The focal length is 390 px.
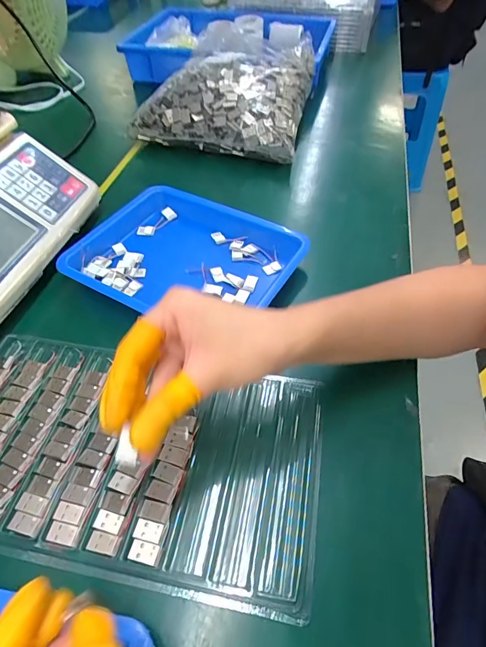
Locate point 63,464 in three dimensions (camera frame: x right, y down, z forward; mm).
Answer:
(-130, 102, 282)

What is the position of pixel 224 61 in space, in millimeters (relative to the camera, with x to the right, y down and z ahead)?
(-25, -356, 529)

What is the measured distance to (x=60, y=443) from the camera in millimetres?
291

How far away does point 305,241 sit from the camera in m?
0.398

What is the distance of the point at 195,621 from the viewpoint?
23.3 cm

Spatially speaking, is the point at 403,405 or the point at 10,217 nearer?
the point at 403,405

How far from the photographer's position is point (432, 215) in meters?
2.045

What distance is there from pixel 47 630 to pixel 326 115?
0.702 meters

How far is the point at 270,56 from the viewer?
550 mm

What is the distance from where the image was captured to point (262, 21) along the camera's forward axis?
705 mm

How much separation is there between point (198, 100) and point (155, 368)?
1.391 ft

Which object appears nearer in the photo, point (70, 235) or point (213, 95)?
point (70, 235)

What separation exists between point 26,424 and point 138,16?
132.2cm

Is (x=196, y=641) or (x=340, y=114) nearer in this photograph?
(x=196, y=641)

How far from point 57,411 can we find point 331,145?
0.516 metres

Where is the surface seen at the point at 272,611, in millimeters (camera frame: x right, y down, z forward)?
(17, 172, 233)

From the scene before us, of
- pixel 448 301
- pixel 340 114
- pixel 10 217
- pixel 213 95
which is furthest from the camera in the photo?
pixel 340 114

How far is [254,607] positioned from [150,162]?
1.819 feet

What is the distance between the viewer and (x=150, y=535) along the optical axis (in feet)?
0.835

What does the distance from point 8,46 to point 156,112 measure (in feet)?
1.024

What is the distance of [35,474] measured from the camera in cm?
27.8

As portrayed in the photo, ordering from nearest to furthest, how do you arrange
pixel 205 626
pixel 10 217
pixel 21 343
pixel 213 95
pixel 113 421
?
pixel 113 421, pixel 205 626, pixel 21 343, pixel 10 217, pixel 213 95

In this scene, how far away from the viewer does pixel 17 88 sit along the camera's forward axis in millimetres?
669
